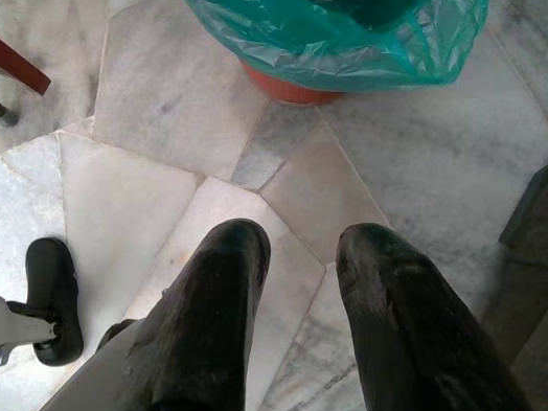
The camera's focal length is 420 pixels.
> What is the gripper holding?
Nothing, it's empty.
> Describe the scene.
Two dark gripper fingers point over a floor of pale, irregularly shaped stone tiles. Ahead of them is a reddish-orange container lined with a green plastic bag. A black rounded object is at the left, and part of a reddish-brown piece shows at the upper left.
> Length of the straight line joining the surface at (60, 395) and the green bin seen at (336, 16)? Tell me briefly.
approx 0.34m
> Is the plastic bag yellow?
No, it's green.
